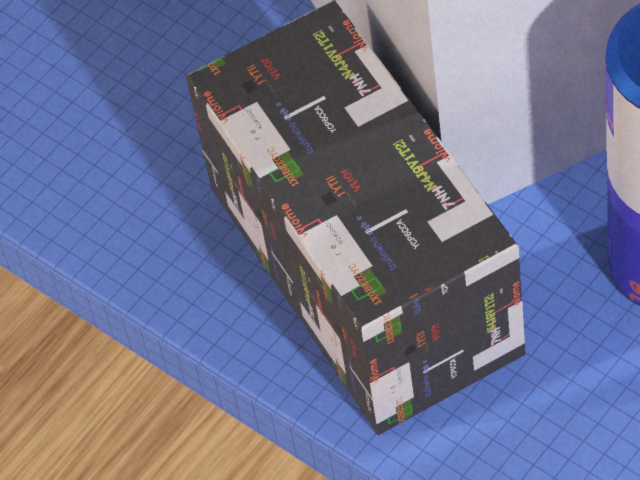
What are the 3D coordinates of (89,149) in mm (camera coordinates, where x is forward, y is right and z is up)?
(1090, -90, 36)

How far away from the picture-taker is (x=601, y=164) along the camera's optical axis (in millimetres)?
1064

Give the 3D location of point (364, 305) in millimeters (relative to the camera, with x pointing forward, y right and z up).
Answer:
(950, 15, -22)

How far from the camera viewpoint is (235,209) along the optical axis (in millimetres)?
1049

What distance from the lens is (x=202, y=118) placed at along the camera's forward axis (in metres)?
1.02

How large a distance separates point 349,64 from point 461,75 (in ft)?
0.15

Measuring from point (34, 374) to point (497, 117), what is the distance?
1104 mm

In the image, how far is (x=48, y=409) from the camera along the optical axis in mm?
2056

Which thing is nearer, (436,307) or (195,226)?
(436,307)

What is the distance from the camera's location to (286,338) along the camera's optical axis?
40.75 inches

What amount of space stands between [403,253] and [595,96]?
12.0 centimetres

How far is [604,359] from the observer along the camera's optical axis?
101.7 cm

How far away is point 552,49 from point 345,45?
0.247ft

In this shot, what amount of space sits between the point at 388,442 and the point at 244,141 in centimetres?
12.1

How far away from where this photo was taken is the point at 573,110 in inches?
40.76

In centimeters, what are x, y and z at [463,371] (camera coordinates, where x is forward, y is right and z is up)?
(100.5, 5.2, -4.8)

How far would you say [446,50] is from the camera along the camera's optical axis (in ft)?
3.18

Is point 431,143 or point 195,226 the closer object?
point 431,143

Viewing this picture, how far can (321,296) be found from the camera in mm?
980

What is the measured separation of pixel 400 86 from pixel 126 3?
14.8cm
